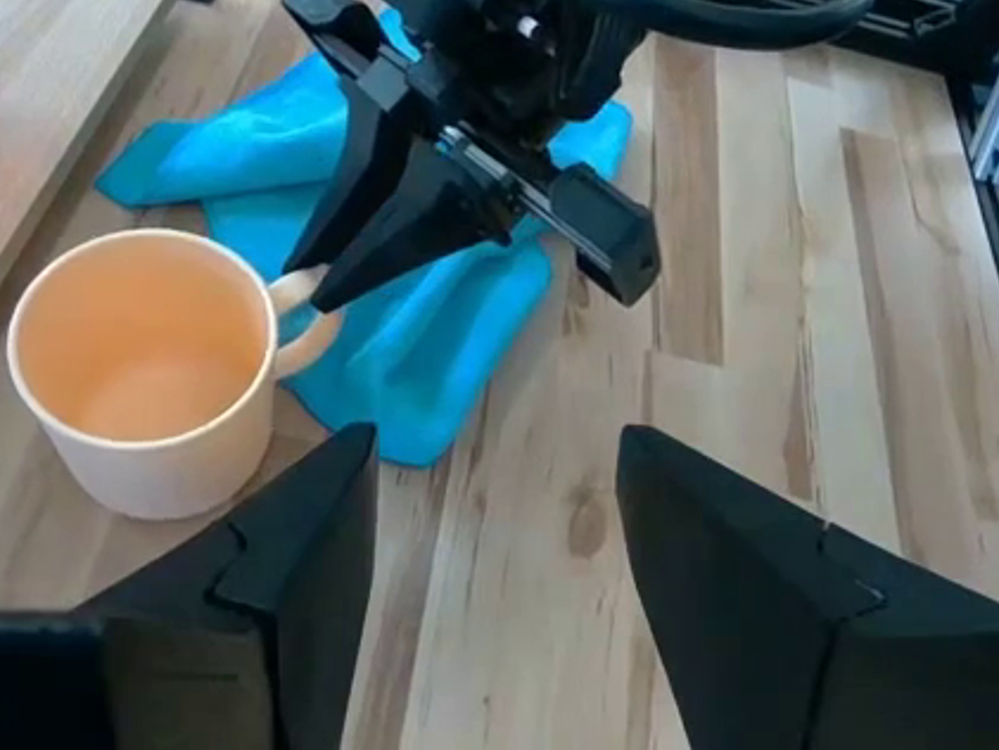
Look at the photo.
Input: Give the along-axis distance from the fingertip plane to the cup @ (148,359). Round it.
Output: 21 cm
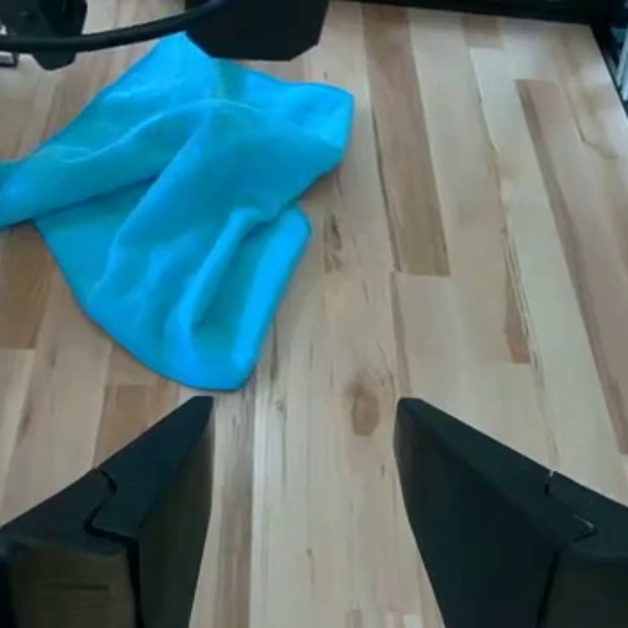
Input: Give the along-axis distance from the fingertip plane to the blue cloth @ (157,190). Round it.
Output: 29 cm
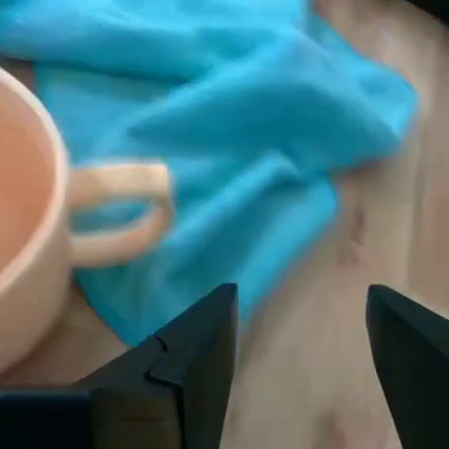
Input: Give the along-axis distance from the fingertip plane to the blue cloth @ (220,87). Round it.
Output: 14 cm
